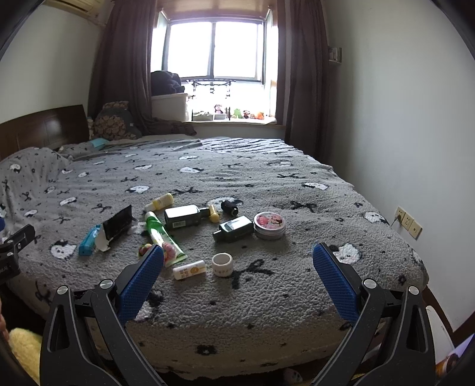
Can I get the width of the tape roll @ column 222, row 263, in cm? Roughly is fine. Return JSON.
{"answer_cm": 3}
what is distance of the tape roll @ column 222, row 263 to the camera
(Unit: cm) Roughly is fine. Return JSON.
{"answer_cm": 28}
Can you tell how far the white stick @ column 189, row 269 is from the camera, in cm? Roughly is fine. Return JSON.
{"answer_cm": 26}
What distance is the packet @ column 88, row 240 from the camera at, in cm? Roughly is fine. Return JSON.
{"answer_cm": 28}
